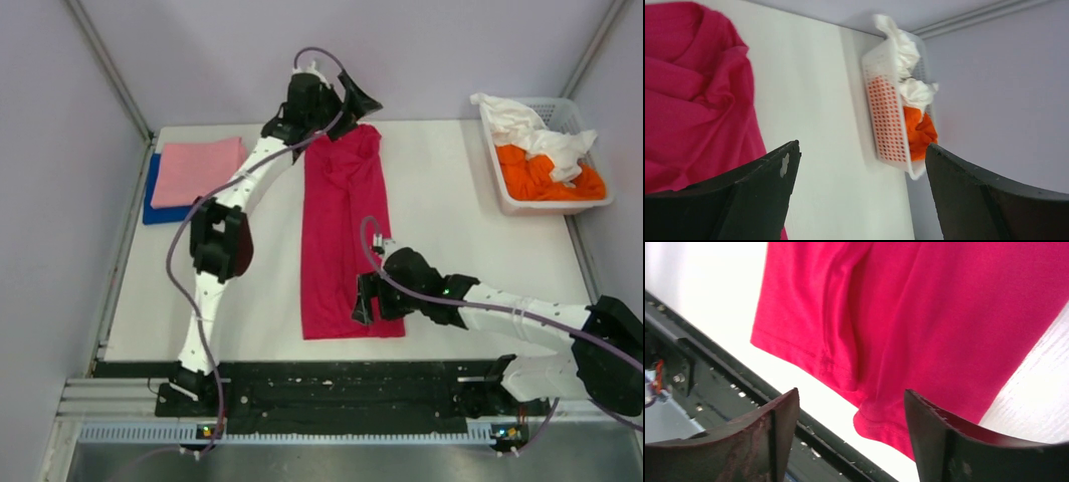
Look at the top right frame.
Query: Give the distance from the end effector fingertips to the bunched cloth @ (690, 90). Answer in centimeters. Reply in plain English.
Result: Straight-line range from the fingertips to the bunched cloth @ (690, 90): 23.0 centimetres.
